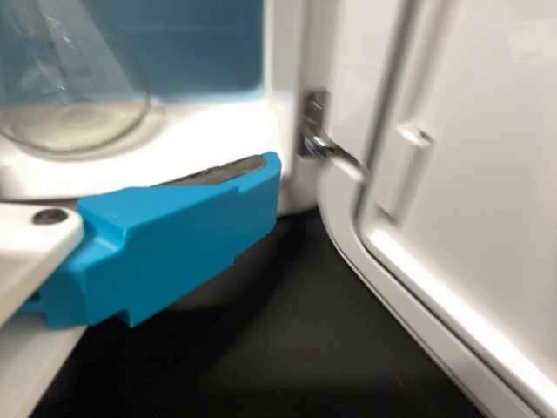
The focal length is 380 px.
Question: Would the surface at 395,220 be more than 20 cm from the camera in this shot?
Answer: no

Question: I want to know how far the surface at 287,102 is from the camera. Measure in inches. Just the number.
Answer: 7.1

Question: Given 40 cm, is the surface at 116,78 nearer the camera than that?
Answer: yes

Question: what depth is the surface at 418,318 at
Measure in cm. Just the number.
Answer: 15.0

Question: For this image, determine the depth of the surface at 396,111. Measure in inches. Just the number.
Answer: 4.9

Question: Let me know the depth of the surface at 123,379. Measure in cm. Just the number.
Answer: 14.7

